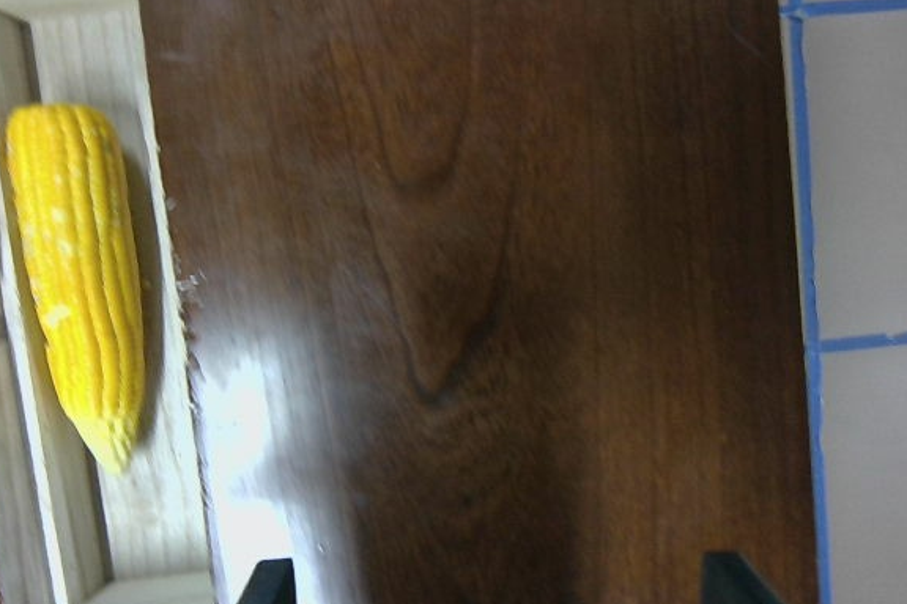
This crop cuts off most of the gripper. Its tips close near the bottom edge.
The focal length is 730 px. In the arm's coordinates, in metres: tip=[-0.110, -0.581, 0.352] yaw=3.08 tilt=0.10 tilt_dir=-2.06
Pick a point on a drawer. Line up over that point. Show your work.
Drawer: pixel (92, 556)
Going straight down, the gripper lands at: (455, 447)
Gap right in the picture ~ -0.187 m
Gap up in the picture ~ -0.068 m
Picture right, in the arm's axes = (cos(yaw), sin(yaw)) = (cos(3.08), sin(3.08)) = (-0.998, 0.062)
Picture up, in the arm's axes = (-sin(yaw), cos(yaw)) = (-0.062, -0.998)
Move = gap right * picture right + gap up * picture up = -0.187 * (-0.998, 0.062) + (-0.068) * (-0.062, -0.998) = (0.191, 0.056) m
New position = tip + move = (-0.110, -0.581) + (0.191, 0.056) = (0.081, -0.525) m
Length of the move = sqrt(0.191**2 + 0.056**2) = 0.199 m
Lined up before the move (within 0.02 m)? 0.199 >= 0.02, so no
